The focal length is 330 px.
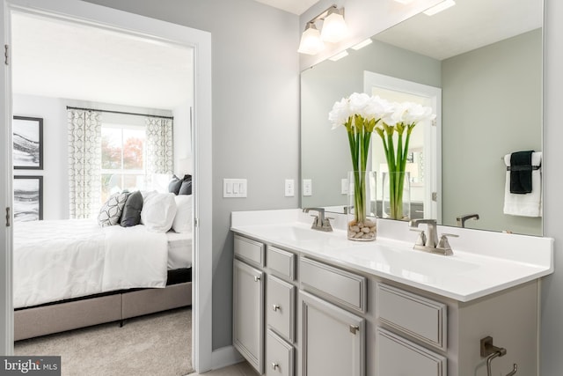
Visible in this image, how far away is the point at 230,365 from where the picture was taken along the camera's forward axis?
2.16 m

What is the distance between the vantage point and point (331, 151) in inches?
86.4

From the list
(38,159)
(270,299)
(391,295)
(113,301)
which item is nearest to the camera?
(391,295)

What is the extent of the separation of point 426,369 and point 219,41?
2039 mm

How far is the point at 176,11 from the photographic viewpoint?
6.43 ft

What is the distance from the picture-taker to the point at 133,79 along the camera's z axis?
13.5 feet

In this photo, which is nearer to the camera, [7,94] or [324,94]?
[7,94]

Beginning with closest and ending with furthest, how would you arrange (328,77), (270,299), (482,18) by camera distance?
(482,18)
(270,299)
(328,77)

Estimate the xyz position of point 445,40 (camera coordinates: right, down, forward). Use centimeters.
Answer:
(76, -69, 153)

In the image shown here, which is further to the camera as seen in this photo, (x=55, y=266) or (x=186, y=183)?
(x=186, y=183)

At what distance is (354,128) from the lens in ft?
5.86

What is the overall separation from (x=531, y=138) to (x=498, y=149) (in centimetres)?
12

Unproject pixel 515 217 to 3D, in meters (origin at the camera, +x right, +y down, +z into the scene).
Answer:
(0.91, 0.12, 1.28)

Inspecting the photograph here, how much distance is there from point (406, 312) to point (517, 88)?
0.96 m

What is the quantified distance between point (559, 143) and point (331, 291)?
39.1 inches

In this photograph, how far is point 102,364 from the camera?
2197 millimetres

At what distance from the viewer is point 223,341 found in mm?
2162

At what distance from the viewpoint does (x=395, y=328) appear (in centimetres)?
108

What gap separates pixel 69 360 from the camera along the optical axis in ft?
7.34

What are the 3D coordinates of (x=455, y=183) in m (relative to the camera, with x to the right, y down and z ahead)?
(0.80, -0.02, 1.50)

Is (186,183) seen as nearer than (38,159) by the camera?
Yes

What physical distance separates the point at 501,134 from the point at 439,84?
1.23 ft

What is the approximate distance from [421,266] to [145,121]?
17.4ft
